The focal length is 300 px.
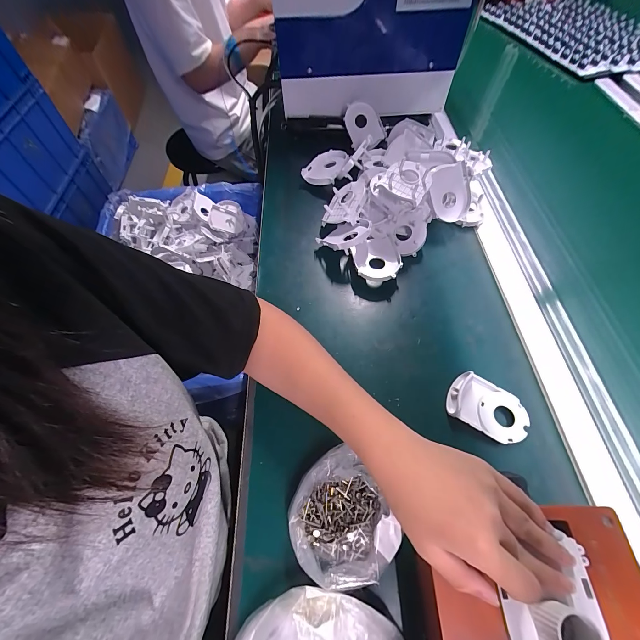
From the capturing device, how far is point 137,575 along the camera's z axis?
0.724 feet

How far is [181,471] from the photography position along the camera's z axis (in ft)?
0.779

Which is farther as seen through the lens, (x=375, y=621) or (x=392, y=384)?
(x=392, y=384)

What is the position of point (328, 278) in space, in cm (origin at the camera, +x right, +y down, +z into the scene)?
(1.3, -6.1, 44.6)

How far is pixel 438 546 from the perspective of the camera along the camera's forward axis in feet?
0.664

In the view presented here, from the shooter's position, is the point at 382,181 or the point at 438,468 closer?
the point at 438,468

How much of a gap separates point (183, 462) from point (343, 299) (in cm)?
27.5

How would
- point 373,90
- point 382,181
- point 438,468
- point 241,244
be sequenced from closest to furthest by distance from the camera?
point 438,468, point 382,181, point 373,90, point 241,244

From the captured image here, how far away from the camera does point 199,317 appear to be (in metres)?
0.268

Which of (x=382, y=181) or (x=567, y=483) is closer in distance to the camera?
(x=567, y=483)

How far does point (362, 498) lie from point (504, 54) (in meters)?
1.247

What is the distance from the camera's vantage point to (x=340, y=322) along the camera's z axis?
0.410 meters

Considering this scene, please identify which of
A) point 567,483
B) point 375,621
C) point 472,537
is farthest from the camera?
point 567,483

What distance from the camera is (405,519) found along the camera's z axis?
0.213 m

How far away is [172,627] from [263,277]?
38.0cm

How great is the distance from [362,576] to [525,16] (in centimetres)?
124.0

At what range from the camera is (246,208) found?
2.635 feet

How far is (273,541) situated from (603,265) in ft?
5.038

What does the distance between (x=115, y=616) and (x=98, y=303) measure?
21.0 centimetres

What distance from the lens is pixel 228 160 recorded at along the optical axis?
989 mm

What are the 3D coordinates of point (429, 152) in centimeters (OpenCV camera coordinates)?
(17.1, -26.1, 46.7)

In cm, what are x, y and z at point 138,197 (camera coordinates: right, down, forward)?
(-39.8, -27.0, 65.9)

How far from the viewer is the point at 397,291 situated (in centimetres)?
43.5
